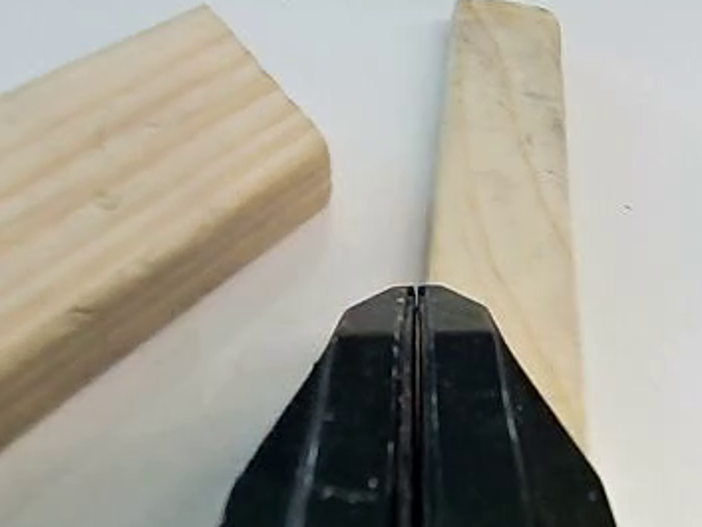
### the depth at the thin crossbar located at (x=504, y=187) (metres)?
0.134m

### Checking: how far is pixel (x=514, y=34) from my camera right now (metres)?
0.162m

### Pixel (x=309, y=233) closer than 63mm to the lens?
no

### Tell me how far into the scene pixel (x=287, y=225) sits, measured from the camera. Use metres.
0.133m

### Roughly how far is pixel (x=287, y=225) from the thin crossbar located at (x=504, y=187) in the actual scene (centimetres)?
4.9cm

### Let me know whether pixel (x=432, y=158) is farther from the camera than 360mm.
no

